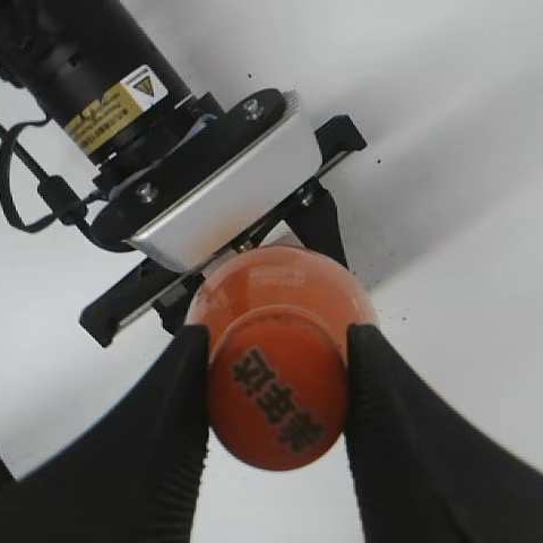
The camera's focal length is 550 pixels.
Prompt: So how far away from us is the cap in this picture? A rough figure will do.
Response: 10 centimeters

